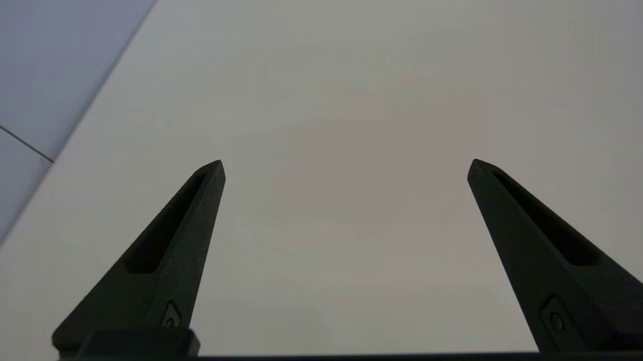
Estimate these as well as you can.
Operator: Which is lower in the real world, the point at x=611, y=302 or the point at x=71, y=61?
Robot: the point at x=71, y=61
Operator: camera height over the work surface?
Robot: 20.1 cm
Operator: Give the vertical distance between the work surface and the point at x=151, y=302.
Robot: 13.9 cm
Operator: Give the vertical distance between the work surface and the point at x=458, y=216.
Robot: 0.0 cm
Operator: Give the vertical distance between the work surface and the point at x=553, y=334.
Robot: 11.2 cm
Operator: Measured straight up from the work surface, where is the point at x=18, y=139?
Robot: 3.0 cm
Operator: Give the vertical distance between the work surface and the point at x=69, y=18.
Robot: 6.0 cm
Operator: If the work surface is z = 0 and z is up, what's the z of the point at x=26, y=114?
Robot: 3.8 cm
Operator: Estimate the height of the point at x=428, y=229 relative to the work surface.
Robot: 0.0 cm
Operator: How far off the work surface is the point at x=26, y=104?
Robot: 4.3 cm
